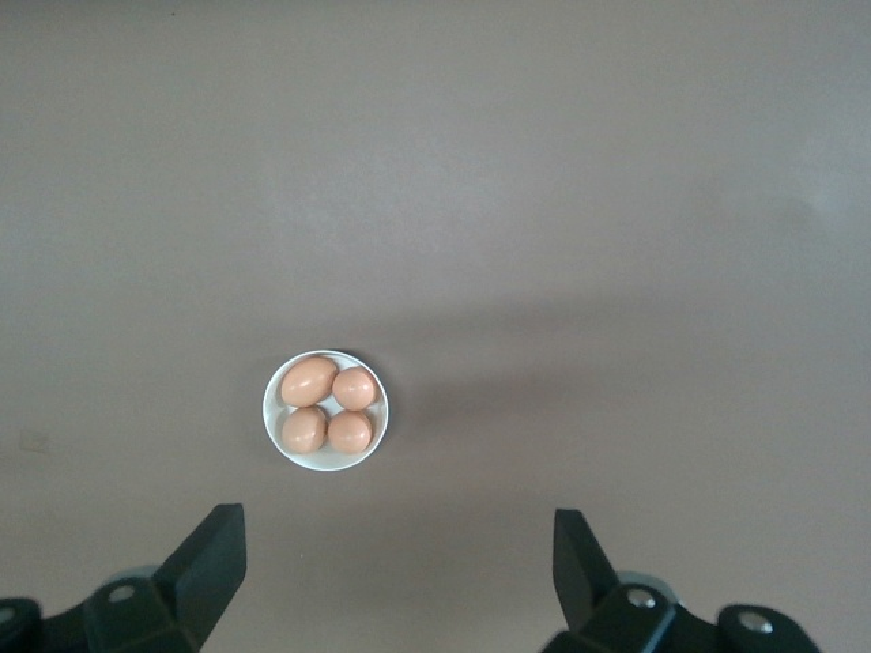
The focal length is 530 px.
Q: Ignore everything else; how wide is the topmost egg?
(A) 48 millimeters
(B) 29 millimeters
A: (A)
